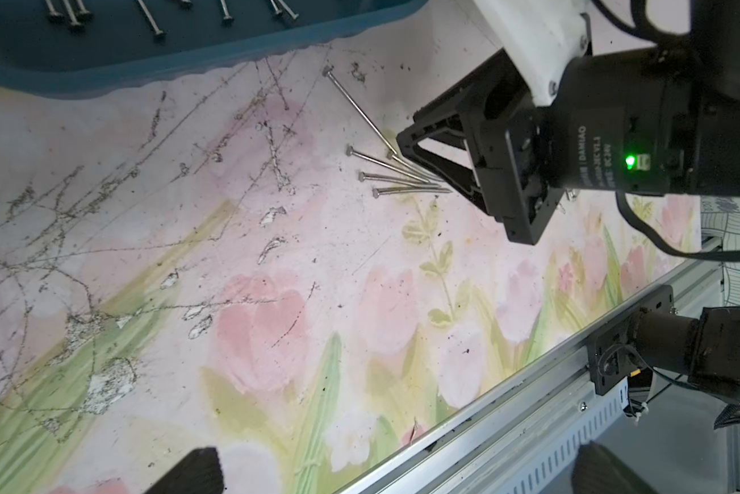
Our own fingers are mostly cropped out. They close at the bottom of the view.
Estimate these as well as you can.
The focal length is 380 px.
Tell me whether the jaws would still fall short of the nail at (160, 34) once pushed 300 millimetres along their axis. Write 1 for yes and 0 for no.
Answer:
0
From the jaws, how far left or right is the nail at (160, 34)? Tell me briefly.
Answer:
Should be 122 millimetres left.
As viewed from the wrist camera, by how much is the nail at (160, 34) above or below the gripper's line? Tell me briefly.
Answer:
93 millimetres up.
